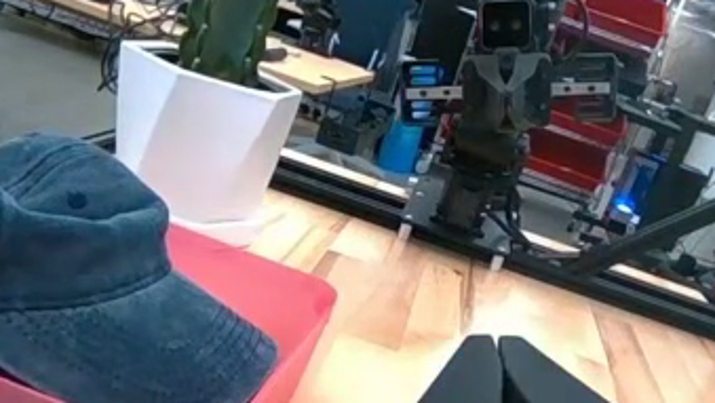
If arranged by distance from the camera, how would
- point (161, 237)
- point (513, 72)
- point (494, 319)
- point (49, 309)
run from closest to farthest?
1. point (49, 309)
2. point (161, 237)
3. point (513, 72)
4. point (494, 319)

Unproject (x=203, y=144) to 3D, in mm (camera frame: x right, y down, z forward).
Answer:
(-116, -43, 547)

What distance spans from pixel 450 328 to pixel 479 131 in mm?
240

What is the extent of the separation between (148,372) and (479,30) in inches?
16.42

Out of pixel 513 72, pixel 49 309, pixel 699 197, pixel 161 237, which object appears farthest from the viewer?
pixel 699 197

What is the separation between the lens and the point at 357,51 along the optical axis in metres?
3.86

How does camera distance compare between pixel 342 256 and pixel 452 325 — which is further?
pixel 342 256

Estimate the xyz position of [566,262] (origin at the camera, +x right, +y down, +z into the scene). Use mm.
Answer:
(239, 70, 756)

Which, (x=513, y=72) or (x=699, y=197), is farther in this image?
(x=699, y=197)

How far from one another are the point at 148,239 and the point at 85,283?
4.2cm

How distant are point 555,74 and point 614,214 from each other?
410.5cm

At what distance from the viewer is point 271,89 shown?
0.62 metres

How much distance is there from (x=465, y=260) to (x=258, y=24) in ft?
1.13

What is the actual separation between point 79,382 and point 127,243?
0.07 meters

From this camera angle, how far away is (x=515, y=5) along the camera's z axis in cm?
57.7

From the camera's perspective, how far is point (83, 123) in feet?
11.49

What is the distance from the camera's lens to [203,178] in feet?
1.83

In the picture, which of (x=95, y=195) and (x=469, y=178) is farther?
(x=469, y=178)

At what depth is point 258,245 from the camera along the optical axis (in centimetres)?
62.6

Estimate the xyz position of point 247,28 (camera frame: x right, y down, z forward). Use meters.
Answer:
(-0.083, -0.133, 0.554)

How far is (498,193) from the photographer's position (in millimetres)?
763

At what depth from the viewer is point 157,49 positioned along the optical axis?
1.957 feet

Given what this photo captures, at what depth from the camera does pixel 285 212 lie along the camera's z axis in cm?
72.4
